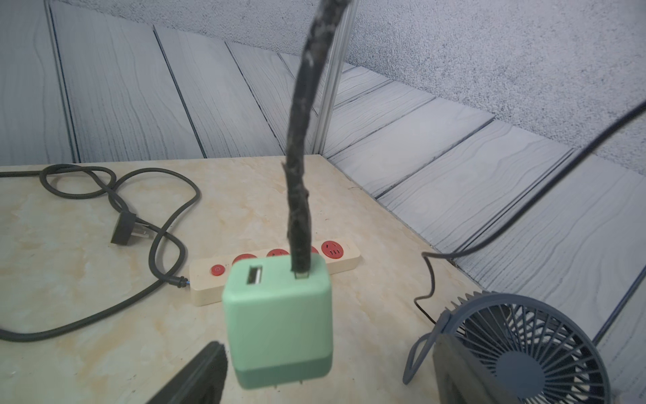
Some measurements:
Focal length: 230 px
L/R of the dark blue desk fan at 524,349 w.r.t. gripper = right
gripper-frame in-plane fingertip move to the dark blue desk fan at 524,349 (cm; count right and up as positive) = (18, -10)
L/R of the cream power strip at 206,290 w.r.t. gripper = left
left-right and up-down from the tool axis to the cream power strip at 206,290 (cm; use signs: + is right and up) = (-13, -10)
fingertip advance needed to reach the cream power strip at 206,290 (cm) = 13
